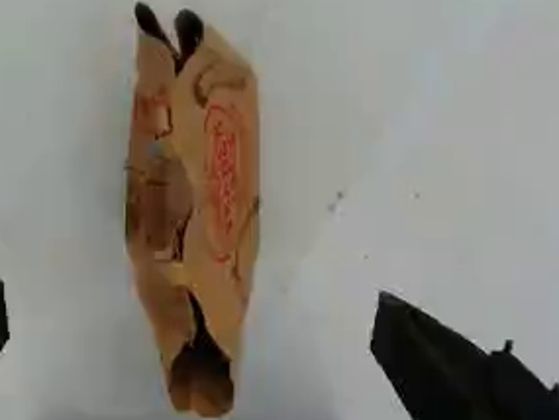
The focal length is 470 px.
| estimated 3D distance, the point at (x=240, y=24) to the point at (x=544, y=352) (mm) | 714 |
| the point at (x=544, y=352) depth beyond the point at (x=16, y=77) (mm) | 232 |
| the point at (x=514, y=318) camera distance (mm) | 839 |
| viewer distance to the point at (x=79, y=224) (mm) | 676 |
